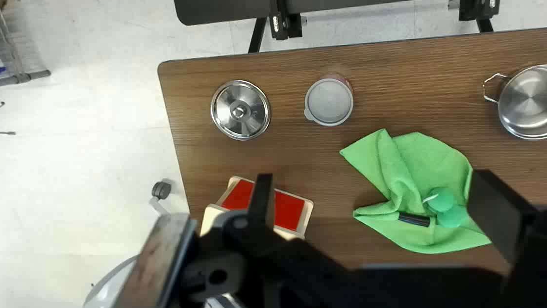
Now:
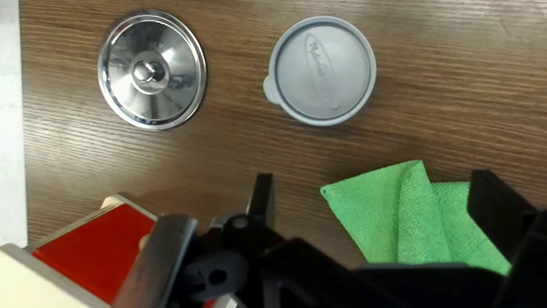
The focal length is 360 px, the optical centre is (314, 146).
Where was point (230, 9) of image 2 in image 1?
[275, 72]
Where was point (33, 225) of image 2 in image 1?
[190, 201]
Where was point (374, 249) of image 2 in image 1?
[371, 175]
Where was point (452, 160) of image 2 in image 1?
[401, 124]
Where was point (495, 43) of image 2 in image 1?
[409, 66]
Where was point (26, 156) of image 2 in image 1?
[179, 166]
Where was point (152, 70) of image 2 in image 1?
[241, 110]
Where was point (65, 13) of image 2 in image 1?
[187, 89]
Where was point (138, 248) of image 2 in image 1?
hidden
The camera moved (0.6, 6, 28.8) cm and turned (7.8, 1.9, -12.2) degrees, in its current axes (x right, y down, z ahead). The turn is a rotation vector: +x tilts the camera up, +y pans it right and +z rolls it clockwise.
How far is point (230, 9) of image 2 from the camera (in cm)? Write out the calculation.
Same point in image 1: (275, 72)
Lens distortion: small
Without the rotation = (275, 72) rotated by (-7.8, -1.9, 12.2) degrees = (275, 114)
Disparity in y = 114 - 9 = 105 px
Pixels from centre = 114 - 146 = -32 px
Depth = (focal length × move down - pixels from centre × move ahead) / disparity = (360 × 6 - (-32) × 28.8) / 105 = (2160 - (-921.6)) / 105 = 3081.6 / 105 = 29.3 cm
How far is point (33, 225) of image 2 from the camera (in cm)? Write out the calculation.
Same point in image 1: (190, 201)
Lens distortion: small
Without the rotation = (190, 201) rotated by (-7.8, -1.9, 12.2) degrees = (159, 223)
Disparity in x = 159 - 33 = 126 px
Pixels from centre = 159 - 314 = -155 px
Depth = (focal length × move right - pixels from centre × move ahead) / disparity = (360 × 0.6 - (-155) × 28.8) / 126 = (216 - (-4464)) / 126 = 4680 / 126 = 37.1 cm
